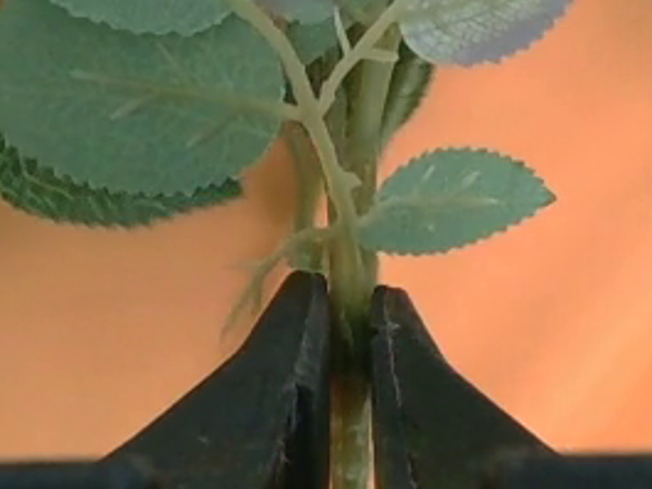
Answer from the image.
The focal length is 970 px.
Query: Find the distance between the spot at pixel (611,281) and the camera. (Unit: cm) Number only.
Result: 22.3
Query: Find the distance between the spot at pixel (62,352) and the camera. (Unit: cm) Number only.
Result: 18.3
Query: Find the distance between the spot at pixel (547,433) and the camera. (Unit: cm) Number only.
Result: 21.8
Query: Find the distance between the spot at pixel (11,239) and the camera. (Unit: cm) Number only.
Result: 17.8
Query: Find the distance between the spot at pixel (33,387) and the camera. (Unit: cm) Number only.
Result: 18.1
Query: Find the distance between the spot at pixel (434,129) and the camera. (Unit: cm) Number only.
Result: 20.6
